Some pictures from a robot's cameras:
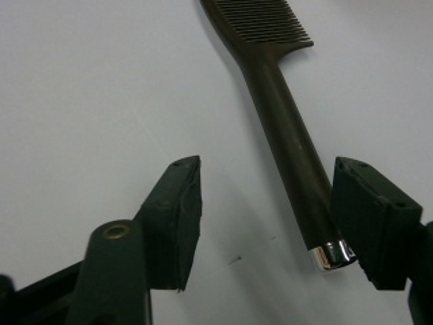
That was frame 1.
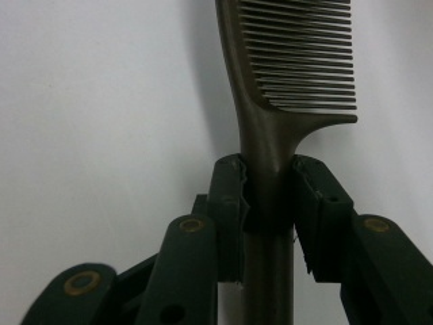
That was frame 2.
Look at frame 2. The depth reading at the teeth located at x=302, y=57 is 8.9 cm.
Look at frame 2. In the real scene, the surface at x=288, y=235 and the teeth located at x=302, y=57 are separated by 5.5 cm, point to point.
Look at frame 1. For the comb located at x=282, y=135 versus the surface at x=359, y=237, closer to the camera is the surface at x=359, y=237.
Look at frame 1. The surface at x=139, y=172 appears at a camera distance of 14.1 cm.
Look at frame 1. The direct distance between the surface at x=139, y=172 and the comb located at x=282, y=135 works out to 6.8 cm.
